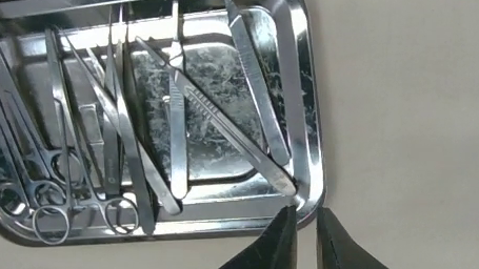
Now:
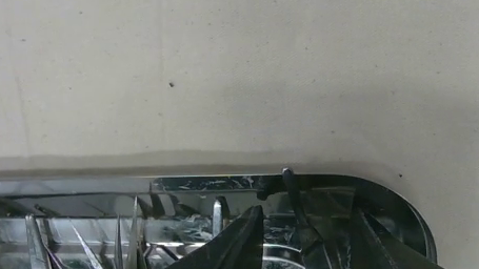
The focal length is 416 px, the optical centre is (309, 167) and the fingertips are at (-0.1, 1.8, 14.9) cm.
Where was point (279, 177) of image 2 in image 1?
out of view
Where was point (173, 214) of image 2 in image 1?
[146, 16]
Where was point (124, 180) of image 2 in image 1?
out of view
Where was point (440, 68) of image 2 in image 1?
out of view
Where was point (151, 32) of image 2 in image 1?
out of view
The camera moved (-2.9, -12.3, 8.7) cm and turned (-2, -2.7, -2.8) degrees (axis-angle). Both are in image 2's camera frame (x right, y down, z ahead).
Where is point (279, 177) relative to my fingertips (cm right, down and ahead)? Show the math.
Same point in image 1: out of view, so can't triangulate
Depth by eye ≈ 14.9 cm
Right of the camera = (x - centre x) * depth / focal length = (279 - 309) * 14.9 / 416 = -1.1 cm
Down from the camera = (y - centre y) * depth / focal length = (177 - 167) * 14.9 / 416 = 0.4 cm
From the fingertips = (right, down, depth) - fingertips = (-1.1, 0.4, 14.9) - (-0.1, 1.8, 14.9) = (-1.0, -1.4, 0.0) cm
Between the fingers? maybe
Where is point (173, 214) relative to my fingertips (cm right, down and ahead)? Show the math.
Same point in image 1: (146, 16)
Lens distortion: small
Corrected for the turn = (146, 16) rotated by (2, 2.7, 2.8) degrees = (174, -5)
Parallax in y = -5 - 214 = -219 px
Pixels from centre = -5 - 167 = -172 px
Depth = (focal length * move down - pixels from centre * move ahead) / parallax = (416 * (-12.3) - (-172) * 8.7) / (-219) = (-5116.8 - (-1496.4)) / (-219) = -3620.4 / (-219) = 16.5 cm
Right of the camera = (x - centre x) * depth / focal length = (173 - 309) * 16.5 / 416 = -5.4 cm
Down from the camera = (y - centre y) * depth / focal length = (214 - 167) * 16.5 / 416 = 1.9 cm
From the fingertips = (right, down, depth) - fingertips = (-5.4, 1.9, 16.5) - (-0.1, 1.8, 14.9) = (-5.3, 0.1, 1.6) cm
Between the fingers? no
